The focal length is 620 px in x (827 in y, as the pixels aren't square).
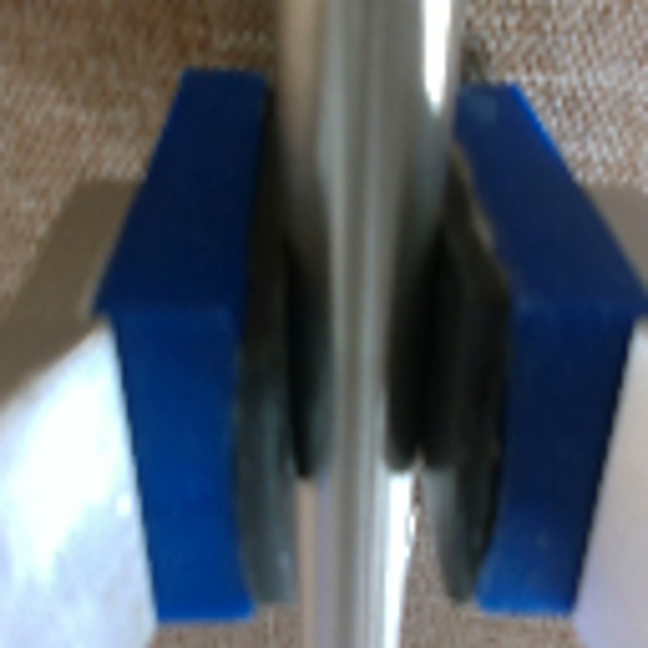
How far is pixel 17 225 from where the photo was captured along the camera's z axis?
28.3 cm
